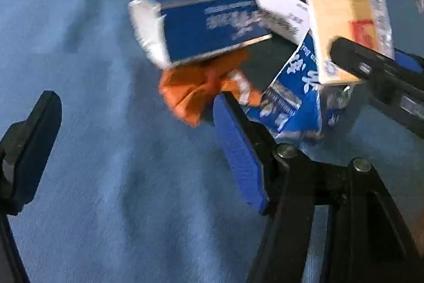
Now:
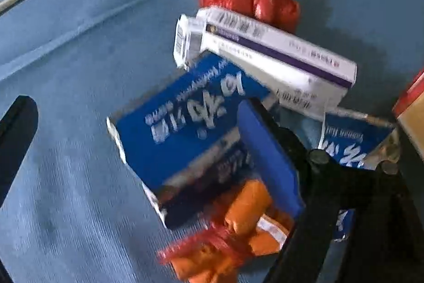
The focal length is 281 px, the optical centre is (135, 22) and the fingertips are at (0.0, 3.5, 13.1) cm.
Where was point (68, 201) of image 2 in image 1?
[98, 31]
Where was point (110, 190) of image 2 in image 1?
[133, 33]
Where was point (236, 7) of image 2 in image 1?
out of view
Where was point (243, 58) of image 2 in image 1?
out of view
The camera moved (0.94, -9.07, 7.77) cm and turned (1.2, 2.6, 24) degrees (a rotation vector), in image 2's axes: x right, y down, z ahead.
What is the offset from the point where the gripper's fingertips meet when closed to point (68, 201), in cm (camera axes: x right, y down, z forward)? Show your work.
Same point in image 1: (98, 31)
Lens distortion: too large to triangulate
Depth ~ 14.7 cm
Right of the camera ~ -4.2 cm
Down from the camera ~ 11.2 cm
Offset = (right, down, depth) - fingertips = (-4.2, 11.2, 14.7) - (0.0, 3.5, 13.1) = (-4.2, 7.7, 1.6) cm
Would the fingertips close on that exact spot? no
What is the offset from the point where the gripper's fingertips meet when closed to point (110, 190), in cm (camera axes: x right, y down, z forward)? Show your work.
Same point in image 1: (133, 33)
Lens distortion: too large to triangulate
Depth ~ 15.0 cm
Right of the camera ~ -1.5 cm
Down from the camera ~ 10.3 cm
Offset = (right, down, depth) - fingertips = (-1.5, 10.3, 15.0) - (0.0, 3.5, 13.1) = (-1.5, 6.8, 1.9) cm
Would the fingertips close on that exact spot? no
